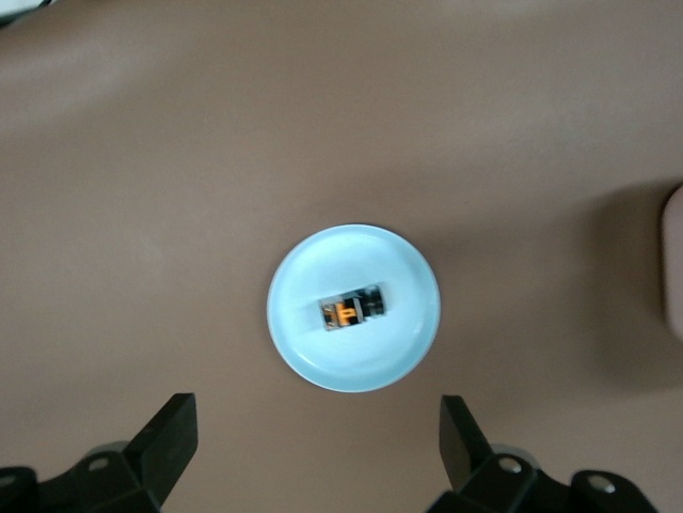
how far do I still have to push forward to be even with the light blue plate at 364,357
29.9cm
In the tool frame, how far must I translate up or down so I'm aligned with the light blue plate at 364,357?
Down by 7.3cm
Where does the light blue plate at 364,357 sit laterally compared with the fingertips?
Right by 3.2cm
